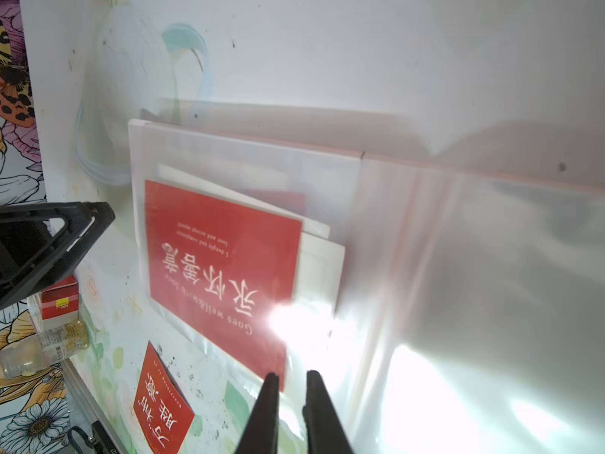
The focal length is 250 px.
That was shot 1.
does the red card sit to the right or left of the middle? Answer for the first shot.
left
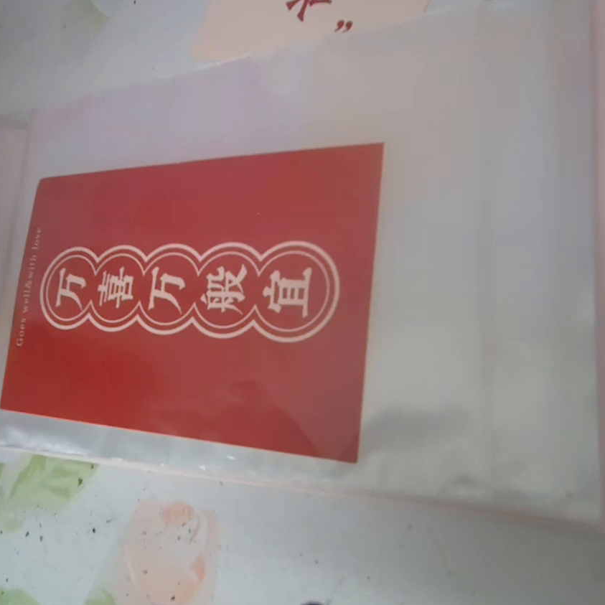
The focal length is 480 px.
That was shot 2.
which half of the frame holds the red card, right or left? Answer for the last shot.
left
